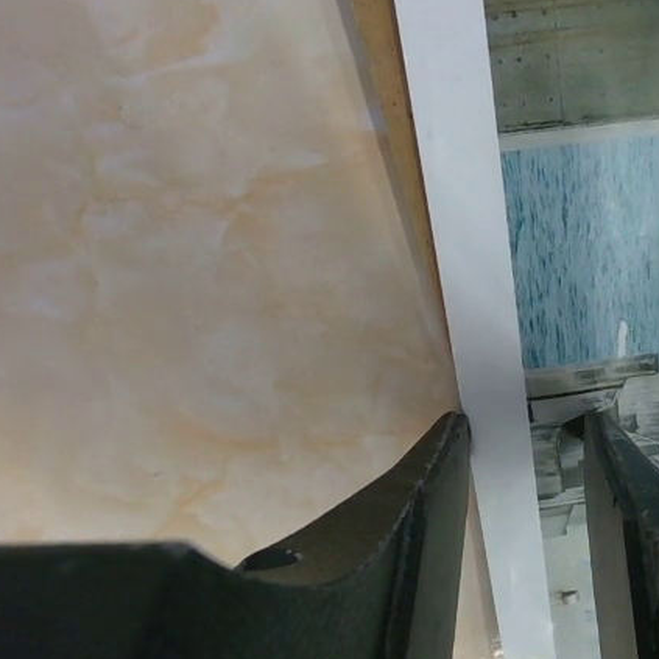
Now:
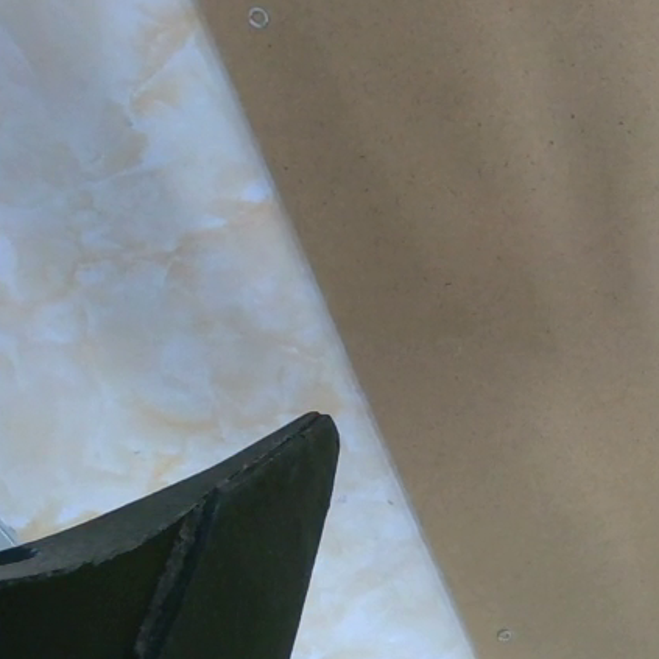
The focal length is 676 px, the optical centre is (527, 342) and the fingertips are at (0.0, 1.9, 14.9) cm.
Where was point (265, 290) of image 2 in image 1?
[374, 269]
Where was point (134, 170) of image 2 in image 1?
[192, 64]
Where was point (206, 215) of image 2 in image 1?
[296, 148]
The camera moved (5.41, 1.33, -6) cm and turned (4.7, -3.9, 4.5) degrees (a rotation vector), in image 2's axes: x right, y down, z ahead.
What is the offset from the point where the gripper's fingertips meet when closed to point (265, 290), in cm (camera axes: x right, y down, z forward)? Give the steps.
Match in image 1: (374, 269)
Lens distortion: small
With the camera's turn undone = (374, 269) rotated by (-4.7, 3.9, -4.5) degrees = (419, 335)
Parallax in x = 419 - 265 = 154 px
Pixels from centre = 419 - 527 = -108 px
Depth = (focal length * move right - pixels from centre * move ahead) / parallax = (676 * 5.41 - (-108) * (-6)) / 154 = (3657.16 - 648) / 154 = 3009.16 / 154 = 19.5 cm
Right of the camera = (x - centre x) * depth / focal length = (265 - 527) * 19.5 / 676 = -7.6 cm
Down from the camera = (y - centre y) * depth / focal length = (290 - 342) * 19.5 / 676 = -1.5 cm
Offset = (right, down, depth) - fingertips = (-7.6, -1.5, 19.5) - (0.0, 1.9, 14.9) = (-7.6, -3.4, 4.6) cm
Between the fingers? no
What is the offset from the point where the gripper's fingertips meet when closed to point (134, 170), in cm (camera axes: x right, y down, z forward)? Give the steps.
Match in image 1: (192, 64)
Lens distortion: small
With the camera's turn undone = (192, 64) rotated by (-4.7, 3.9, -4.5) degrees = (238, 158)
Parallax in x = 238 - 134 = 104 px
Pixels from centre = 238 - 527 = -289 px
Depth = (focal length * move right - pixels from centre * move ahead) / parallax = (676 * 5.41 - (-289) * (-6)) / 104 = (3657.16 - 1734) / 104 = 1923.16 / 104 = 18.5 cm
Right of the camera = (x - centre x) * depth / focal length = (134 - 527) * 18.5 / 676 = -10.8 cm
Down from the camera = (y - centre y) * depth / focal length = (170 - 342) * 18.5 / 676 = -4.7 cm
Offset = (right, down, depth) - fingertips = (-10.8, -4.7, 18.5) - (0.0, 1.9, 14.9) = (-10.8, -6.6, 3.6) cm
Between the fingers? no
